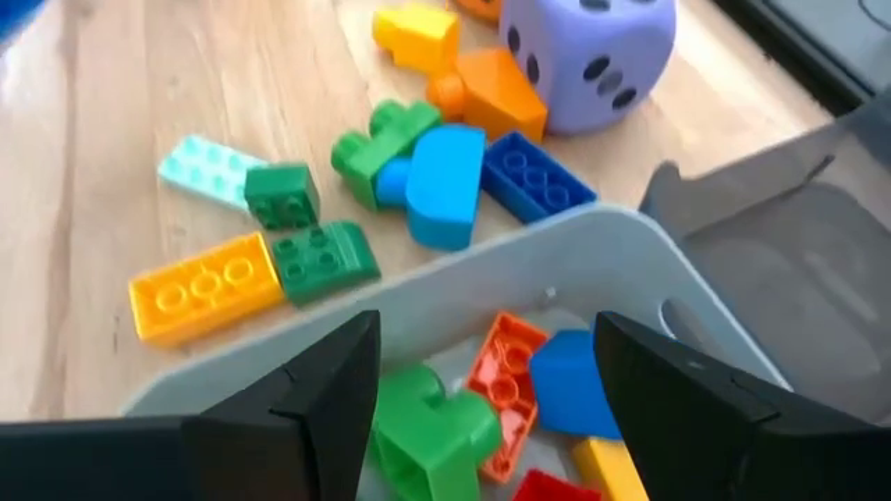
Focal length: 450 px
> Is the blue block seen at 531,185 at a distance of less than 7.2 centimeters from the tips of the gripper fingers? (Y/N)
N
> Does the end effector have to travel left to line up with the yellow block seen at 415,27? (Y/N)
Y
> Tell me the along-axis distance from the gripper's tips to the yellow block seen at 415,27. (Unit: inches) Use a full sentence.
The axial distance from the jaws to the yellow block seen at 415,27 is 9 inches.
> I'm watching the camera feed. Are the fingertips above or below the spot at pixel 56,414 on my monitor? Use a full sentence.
In the image, the fingertips are above the spot at pixel 56,414.
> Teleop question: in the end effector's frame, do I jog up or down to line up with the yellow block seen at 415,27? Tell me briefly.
You'd move up.
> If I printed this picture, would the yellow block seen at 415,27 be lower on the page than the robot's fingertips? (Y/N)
N.
